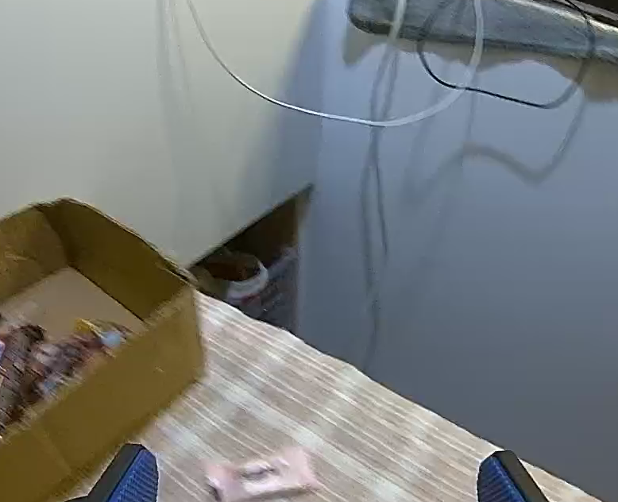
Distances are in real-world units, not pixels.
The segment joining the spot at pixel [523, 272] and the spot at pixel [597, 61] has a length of 0.292 meters.
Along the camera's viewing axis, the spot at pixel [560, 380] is 0.632 meters out.
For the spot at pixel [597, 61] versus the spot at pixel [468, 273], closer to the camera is the spot at pixel [597, 61].
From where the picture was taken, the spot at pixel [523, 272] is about 0.604 meters away.
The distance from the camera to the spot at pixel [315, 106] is 0.667 meters.
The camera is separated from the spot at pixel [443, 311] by 0.712 meters.
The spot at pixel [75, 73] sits 0.348 meters from the camera.
